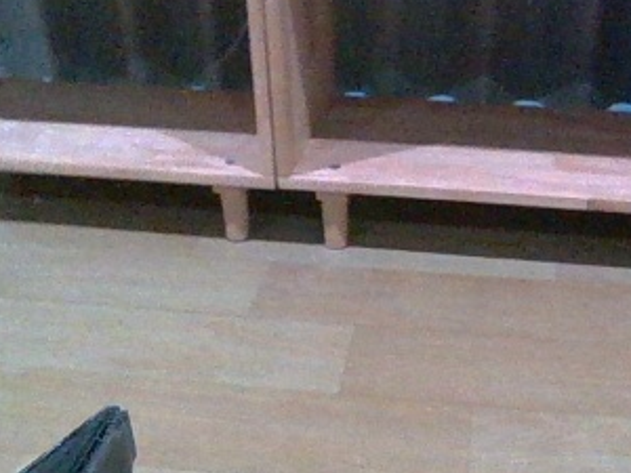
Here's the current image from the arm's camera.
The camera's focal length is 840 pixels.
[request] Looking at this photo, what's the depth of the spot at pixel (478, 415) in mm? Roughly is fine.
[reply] 864mm
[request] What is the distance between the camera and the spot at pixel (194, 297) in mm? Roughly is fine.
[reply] 1075mm
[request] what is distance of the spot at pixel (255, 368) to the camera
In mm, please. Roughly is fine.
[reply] 950mm
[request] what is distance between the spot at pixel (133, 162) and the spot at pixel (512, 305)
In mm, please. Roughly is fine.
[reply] 540mm
